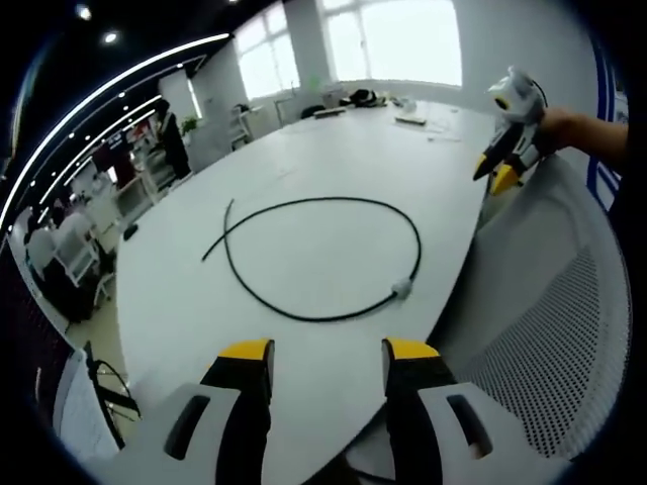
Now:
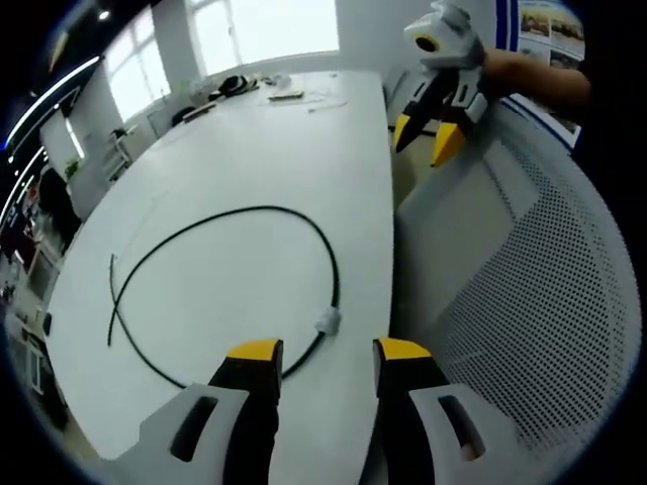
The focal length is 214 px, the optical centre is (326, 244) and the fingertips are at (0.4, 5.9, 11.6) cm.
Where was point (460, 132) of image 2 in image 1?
[514, 174]
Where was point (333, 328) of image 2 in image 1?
[404, 294]
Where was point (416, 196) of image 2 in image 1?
[492, 224]
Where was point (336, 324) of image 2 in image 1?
[408, 292]
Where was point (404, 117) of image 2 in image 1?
[482, 157]
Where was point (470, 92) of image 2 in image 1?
[526, 143]
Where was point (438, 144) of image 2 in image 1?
[496, 180]
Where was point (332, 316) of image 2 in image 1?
[406, 285]
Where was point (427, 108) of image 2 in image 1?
[499, 152]
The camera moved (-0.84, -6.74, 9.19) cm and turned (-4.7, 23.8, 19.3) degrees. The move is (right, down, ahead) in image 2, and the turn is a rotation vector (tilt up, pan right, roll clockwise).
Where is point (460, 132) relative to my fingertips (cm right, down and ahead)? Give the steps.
Match in image 1: (514, 174)
Lens distortion: too large to triangulate
Depth by eye ≈ 15.9 cm
Right of the camera ≈ 13.2 cm
Down from the camera ≈ -11.0 cm
From the fingertips = (right, down, depth) − fingertips = (13.2, -11.0, 15.9) − (0.4, 5.9, 11.6) = (12.8, -16.9, 4.3) cm
Between the fingers? no
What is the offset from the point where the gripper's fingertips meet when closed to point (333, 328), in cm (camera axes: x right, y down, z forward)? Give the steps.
Match in image 1: (404, 294)
Lens distortion: small
Corrected for the turn = (404, 294) rotated by (4.7, -23.8, -19.3) degrees = (321, 261)
Parallax in y = 261 − 328 = -67 px
Pixels from centre = 261 − 244 = 17 px
Depth = (focal length × move down − pixels from centre × move ahead) / parallax = (214 × (-6.74) − 17 × 9.19) / (-67) = (-1442.36 − 156.23) / (-67) = -1598.59 / (-67) = 23.9 cm
Right of the camera ≈ 0.7 cm
Down from the camera ≈ 10.0 cm
From the fingertips = (right, down, depth) − fingertips = (0.7, 10.0, 23.9) − (0.4, 5.9, 11.6) = (0.3, 4.1, 12.3) cm
Between the fingers? no
